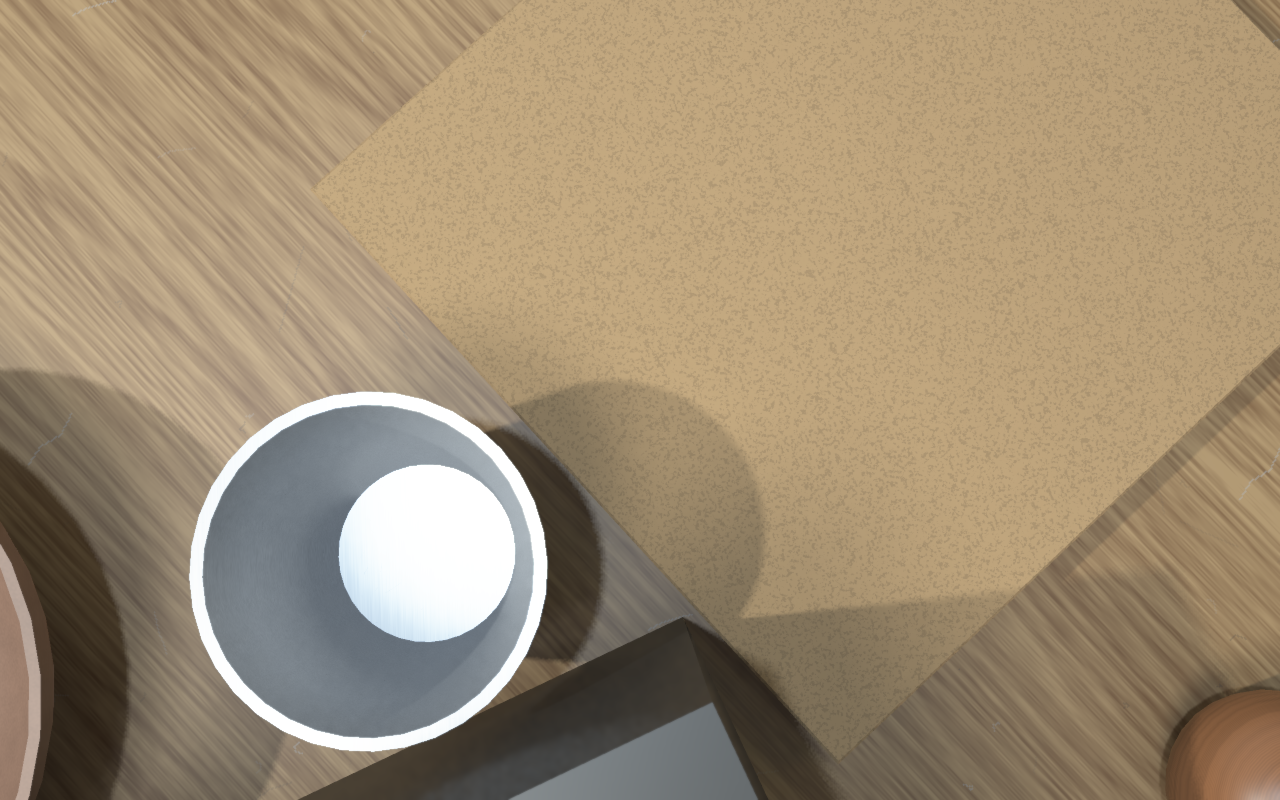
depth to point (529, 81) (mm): 406
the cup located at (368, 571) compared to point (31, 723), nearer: point (31, 723)
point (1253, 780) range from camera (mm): 366
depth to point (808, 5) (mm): 408
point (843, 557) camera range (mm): 397
